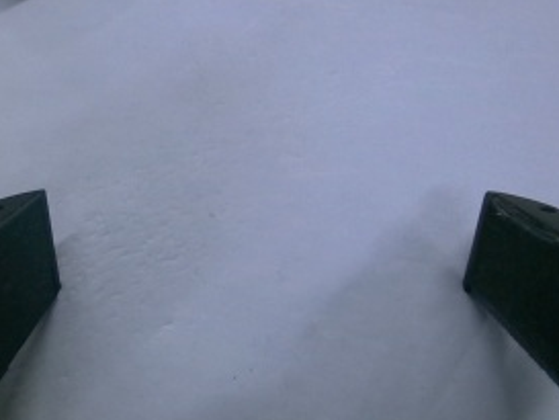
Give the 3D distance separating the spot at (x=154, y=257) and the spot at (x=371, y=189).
0.055 meters
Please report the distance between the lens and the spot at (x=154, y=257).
0.098 meters
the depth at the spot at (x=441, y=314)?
0.101 meters
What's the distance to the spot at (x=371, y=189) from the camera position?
0.113 meters
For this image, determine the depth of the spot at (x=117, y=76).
0.119 meters
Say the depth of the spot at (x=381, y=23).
0.140 meters
